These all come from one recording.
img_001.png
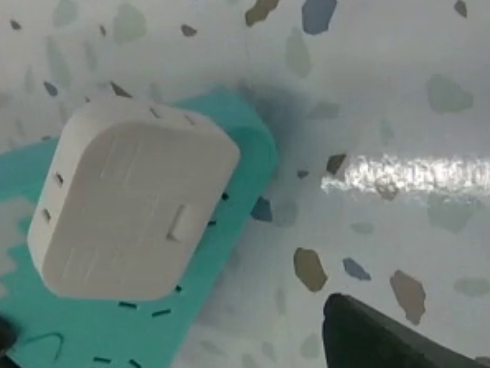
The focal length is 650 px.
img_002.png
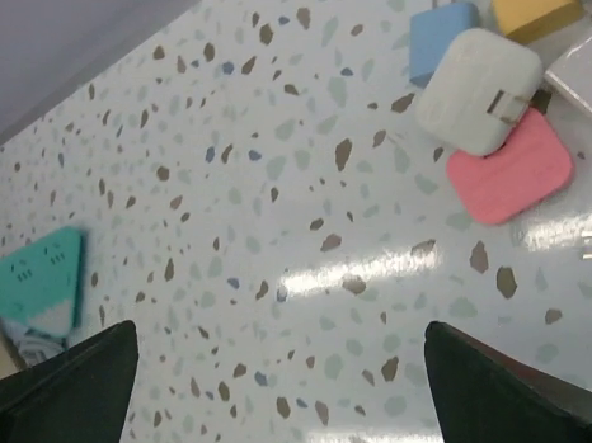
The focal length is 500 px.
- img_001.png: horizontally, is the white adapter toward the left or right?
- Left.
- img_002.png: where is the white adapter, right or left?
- Right.
